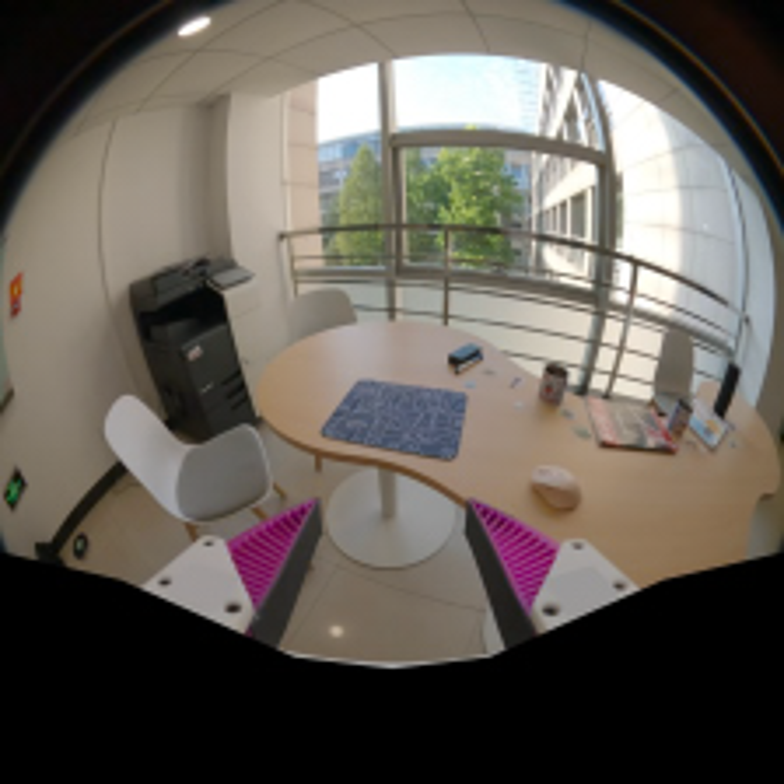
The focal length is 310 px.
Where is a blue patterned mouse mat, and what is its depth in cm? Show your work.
Location: (393, 418)
Opposite edges: (337, 406), (461, 427)
Size in the image = sqrt((461 - 337)^2 + (427 - 406)^2) = 126 px
True size ≈ 30.4 cm
Distance from the camera = focal length * true size / size in the image = 310 * 30.4 / 126 = 74.8 cm
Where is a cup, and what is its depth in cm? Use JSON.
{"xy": [551, 383], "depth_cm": 71.1}
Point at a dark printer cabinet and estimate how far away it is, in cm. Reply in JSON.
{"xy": [187, 344], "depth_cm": 126.1}
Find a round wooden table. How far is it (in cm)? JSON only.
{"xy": [306, 393], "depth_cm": 81.7}
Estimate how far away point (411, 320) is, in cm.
231.1
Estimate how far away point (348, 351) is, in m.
1.042
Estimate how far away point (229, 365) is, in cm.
155.5
